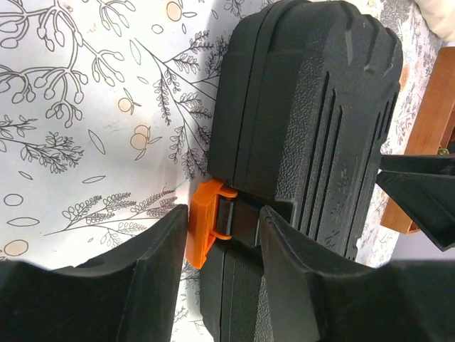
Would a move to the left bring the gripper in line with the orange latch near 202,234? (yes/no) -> yes
